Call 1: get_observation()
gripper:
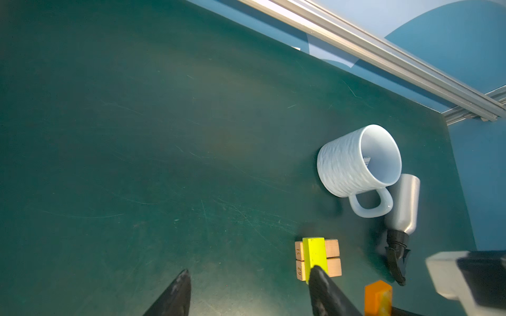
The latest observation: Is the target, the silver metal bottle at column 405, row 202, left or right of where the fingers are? right
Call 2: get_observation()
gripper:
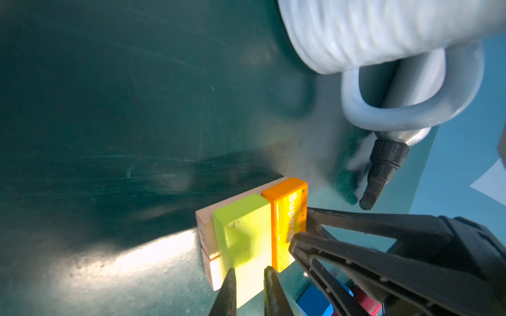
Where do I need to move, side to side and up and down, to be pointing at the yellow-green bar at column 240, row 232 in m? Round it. left: 0.00; up: 0.02
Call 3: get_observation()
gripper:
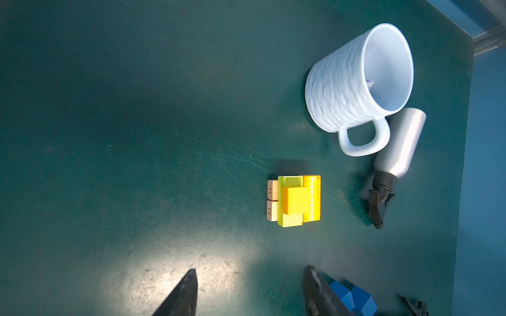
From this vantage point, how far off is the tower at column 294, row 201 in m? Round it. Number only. 0.21
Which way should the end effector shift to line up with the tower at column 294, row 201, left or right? right
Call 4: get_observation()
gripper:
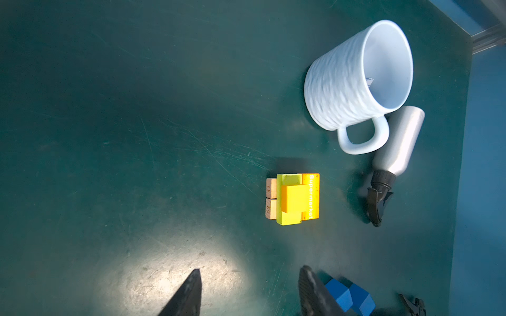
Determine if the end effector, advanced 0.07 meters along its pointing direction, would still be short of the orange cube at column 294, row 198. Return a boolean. True
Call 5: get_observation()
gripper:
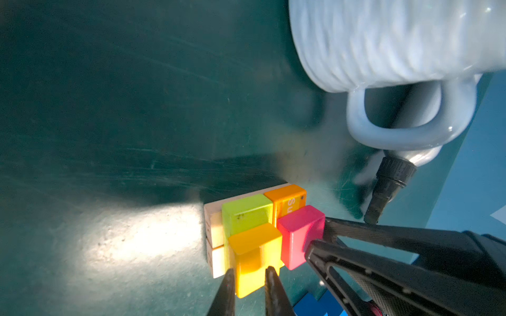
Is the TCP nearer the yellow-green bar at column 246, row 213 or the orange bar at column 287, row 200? yellow-green bar
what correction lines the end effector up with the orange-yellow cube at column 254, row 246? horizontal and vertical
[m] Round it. right: 0.00; up: 0.01
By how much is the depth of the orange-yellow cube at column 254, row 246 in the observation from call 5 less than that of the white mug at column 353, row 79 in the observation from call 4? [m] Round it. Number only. 0.09
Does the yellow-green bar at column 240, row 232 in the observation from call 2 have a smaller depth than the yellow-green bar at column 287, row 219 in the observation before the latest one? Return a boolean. True
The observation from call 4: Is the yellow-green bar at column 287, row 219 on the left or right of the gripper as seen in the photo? right
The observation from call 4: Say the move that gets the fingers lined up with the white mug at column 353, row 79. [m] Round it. right: 0.11; up: 0.09
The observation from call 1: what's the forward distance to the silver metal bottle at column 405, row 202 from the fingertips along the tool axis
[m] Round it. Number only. 0.21
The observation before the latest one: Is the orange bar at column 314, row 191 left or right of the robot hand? right
